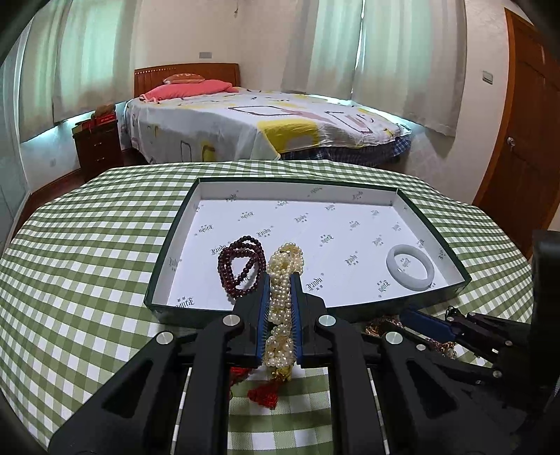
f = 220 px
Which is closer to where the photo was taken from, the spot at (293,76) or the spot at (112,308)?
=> Of the spot at (293,76) and the spot at (112,308), the lower depth value goes to the spot at (112,308).
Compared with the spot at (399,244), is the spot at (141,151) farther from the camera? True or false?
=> true
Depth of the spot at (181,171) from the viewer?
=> The photo places the spot at (181,171) at a depth of 383 mm.
